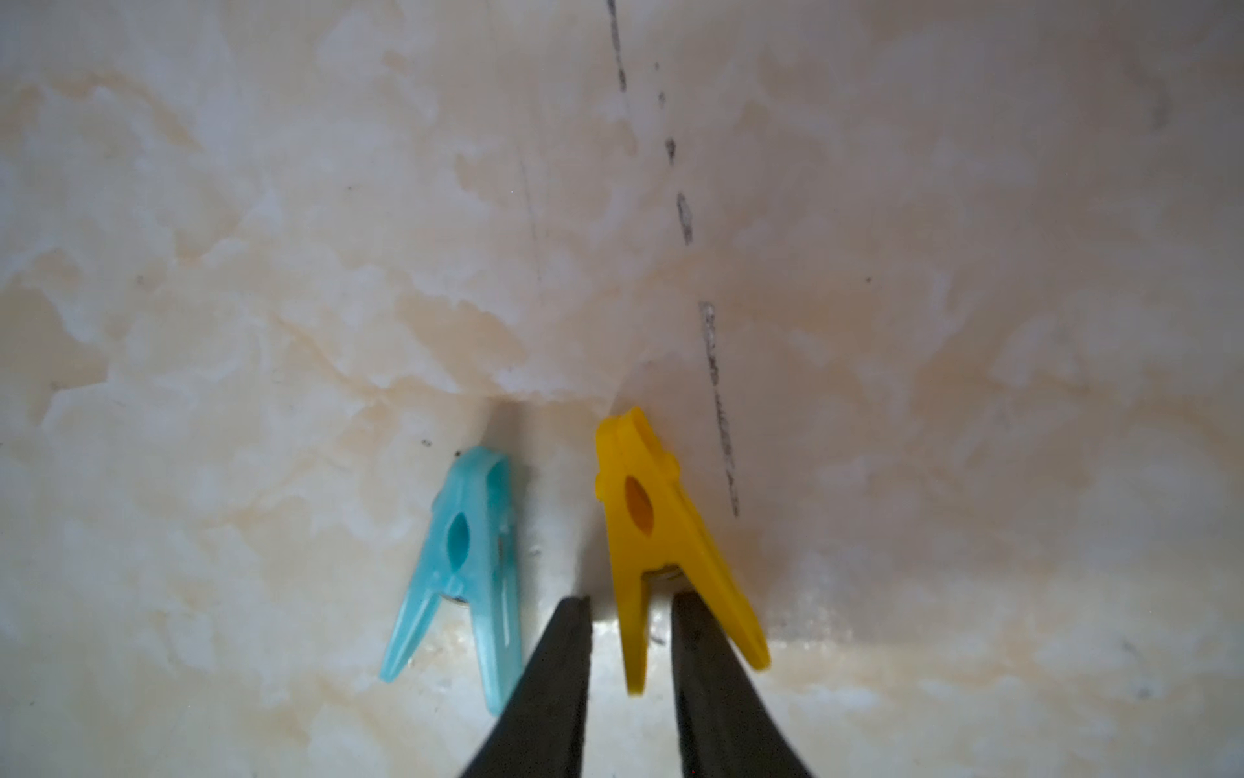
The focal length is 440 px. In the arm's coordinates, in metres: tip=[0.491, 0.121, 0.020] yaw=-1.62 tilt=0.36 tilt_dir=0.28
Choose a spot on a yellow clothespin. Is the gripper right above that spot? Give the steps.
Yellow clothespin: pixel (656, 524)
Going straight down, the gripper lands at: (626, 633)
Offset right in the picture: about 0.007 m
Offset up in the picture: about 0.028 m
Picture right, in the arm's axes = (cos(yaw), sin(yaw)) = (cos(-1.62), sin(-1.62)) = (-0.049, -0.999)
Picture up, in the arm's axes = (-sin(yaw), cos(yaw)) = (0.999, -0.049)
Move = offset right * picture right + offset up * picture up = 0.007 * (-0.049, -0.999) + 0.028 * (0.999, -0.049) = (0.028, -0.008) m
Goal = tip + move = (0.491, 0.121) + (0.028, -0.008) = (0.519, 0.113) m
Length of the move = sqrt(0.028^2 + (-0.008)^2) = 0.029 m
Lined up (within 0.02 m)? 0.029 >= 0.02, so no
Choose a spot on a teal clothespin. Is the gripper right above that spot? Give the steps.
Teal clothespin: pixel (471, 557)
Going straight down, the gripper lands at: (626, 633)
Offset right in the picture: about -0.031 m
Offset up in the picture: about 0.019 m
Picture right, in the arm's axes = (cos(yaw), sin(yaw)) = (cos(-1.62), sin(-1.62)) = (-0.049, -0.999)
Picture up, in the arm's axes = (-sin(yaw), cos(yaw)) = (0.999, -0.049)
Move = offset right * picture right + offset up * picture up = -0.031 * (-0.049, -0.999) + 0.019 * (0.999, -0.049) = (0.020, 0.030) m
Goal = tip + move = (0.491, 0.121) + (0.020, 0.030) = (0.511, 0.151) m
Length of the move = sqrt(0.020^2 + 0.030^2) = 0.036 m
Lined up (within 0.02 m)? 0.036 >= 0.02, so no
